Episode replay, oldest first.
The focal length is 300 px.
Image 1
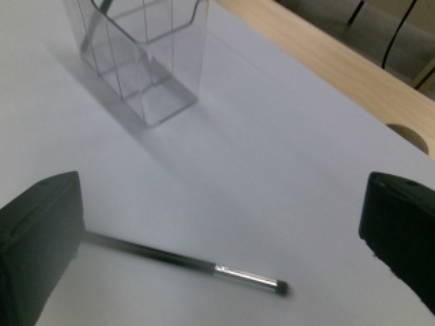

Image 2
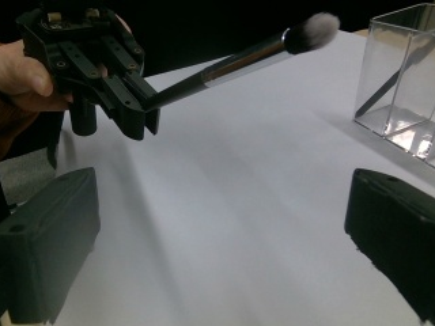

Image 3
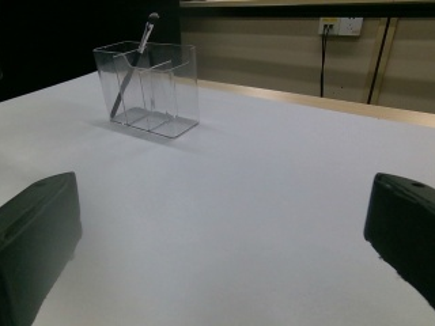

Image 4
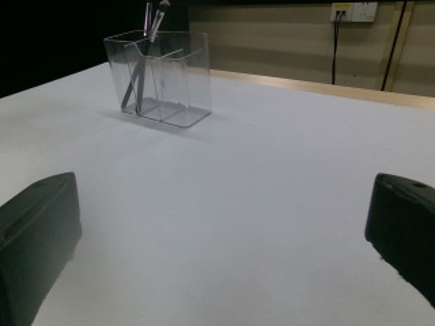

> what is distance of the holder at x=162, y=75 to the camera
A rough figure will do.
336 millimetres
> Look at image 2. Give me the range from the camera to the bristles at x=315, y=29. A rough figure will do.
85 millimetres
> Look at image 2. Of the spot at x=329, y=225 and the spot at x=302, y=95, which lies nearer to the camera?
The spot at x=329, y=225
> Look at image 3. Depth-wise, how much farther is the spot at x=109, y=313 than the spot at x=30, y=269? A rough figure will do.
115 millimetres
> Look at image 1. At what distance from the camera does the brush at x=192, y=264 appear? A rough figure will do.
193 millimetres
